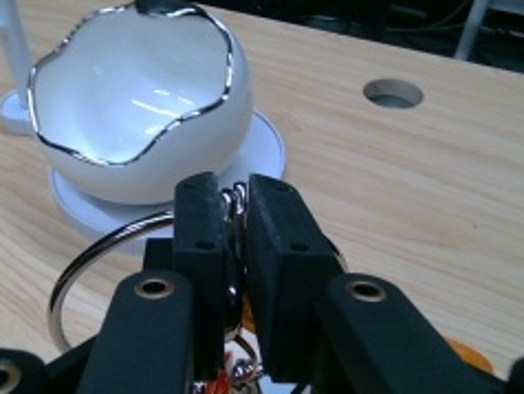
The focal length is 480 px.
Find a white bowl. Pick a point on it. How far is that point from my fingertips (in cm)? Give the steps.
Where the fingertips would meet: pixel (230, 225), depth ≈ 11.2 cm
White bowl: pixel (139, 89), depth ≈ 34.8 cm
Forward = object depth - fingertip depth = 34.8 - 11.2 = 23.6 cm
Right of the fingertips ≈ -4.7 cm
Down from the fingertips ≈ -8.6 cm
Total distance = √(forward² + right² + down²) = √(23.6² + (-4.7)² + (-8.6)²) = 25.6 cm
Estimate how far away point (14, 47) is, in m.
0.369
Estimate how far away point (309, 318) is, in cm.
7.6
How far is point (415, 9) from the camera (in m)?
1.934
